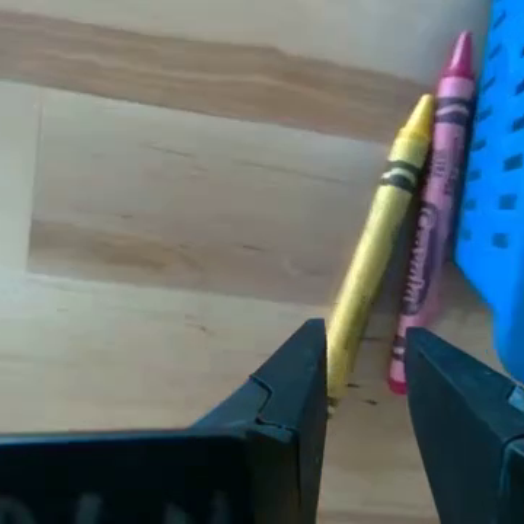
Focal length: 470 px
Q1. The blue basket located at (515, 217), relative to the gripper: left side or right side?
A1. right

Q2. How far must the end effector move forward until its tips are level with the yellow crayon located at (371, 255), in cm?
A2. 1.7

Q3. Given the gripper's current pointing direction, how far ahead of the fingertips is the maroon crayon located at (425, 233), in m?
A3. 0.019

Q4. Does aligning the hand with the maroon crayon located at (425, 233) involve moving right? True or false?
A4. True

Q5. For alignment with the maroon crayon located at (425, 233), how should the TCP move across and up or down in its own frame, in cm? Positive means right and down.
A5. 1.3, -2.0

